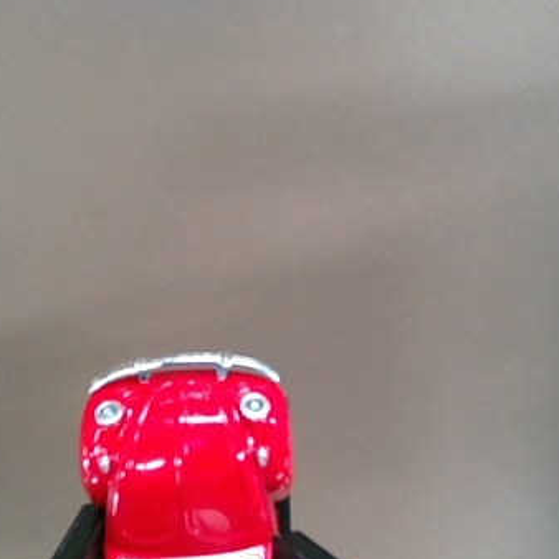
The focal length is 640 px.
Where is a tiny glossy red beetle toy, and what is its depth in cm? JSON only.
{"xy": [186, 432], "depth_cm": 13.6}
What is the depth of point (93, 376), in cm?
25.5
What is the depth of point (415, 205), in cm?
25.4
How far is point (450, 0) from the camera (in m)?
0.23
